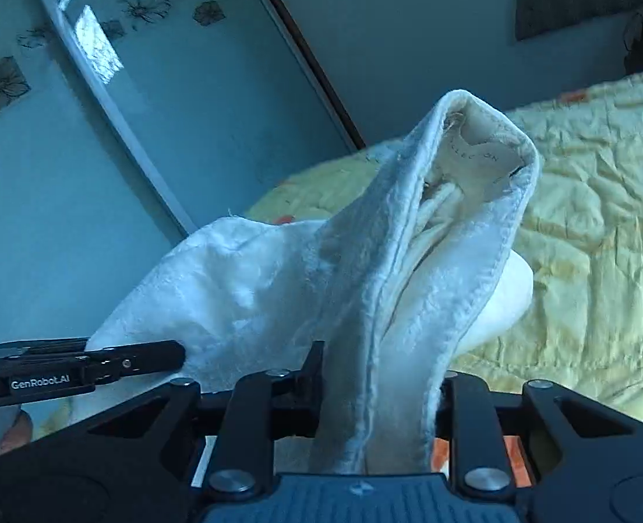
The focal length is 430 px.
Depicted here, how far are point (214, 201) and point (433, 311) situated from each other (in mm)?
1173

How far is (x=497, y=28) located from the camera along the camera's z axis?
1104 mm

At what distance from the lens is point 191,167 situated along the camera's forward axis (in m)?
1.169

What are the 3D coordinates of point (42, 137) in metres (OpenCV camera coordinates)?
(-0.704, -0.299, 0.894)

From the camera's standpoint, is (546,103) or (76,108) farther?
(76,108)

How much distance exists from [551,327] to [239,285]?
0.610 feet

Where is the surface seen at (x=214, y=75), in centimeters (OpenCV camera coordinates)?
(-34.2, -57.2, 124.2)

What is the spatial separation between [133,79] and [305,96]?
0.664 meters

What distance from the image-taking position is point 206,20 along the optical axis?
1.227 metres

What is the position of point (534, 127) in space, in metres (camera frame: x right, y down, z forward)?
(0.264, -0.168, 0.481)

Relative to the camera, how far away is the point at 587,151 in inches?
14.65

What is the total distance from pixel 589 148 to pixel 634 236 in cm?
16.7

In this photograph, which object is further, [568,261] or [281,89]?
[281,89]

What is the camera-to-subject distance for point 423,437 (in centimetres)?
8.8

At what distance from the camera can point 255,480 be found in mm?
59

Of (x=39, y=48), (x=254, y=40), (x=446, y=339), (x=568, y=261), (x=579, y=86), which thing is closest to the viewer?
(x=446, y=339)

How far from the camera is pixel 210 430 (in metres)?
0.088

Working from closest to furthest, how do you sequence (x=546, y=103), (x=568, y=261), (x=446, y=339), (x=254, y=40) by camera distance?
(x=446, y=339)
(x=568, y=261)
(x=546, y=103)
(x=254, y=40)

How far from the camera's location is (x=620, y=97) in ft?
1.392

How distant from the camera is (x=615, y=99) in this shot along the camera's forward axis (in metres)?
0.425

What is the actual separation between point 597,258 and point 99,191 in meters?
1.079

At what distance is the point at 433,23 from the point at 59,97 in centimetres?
112.9
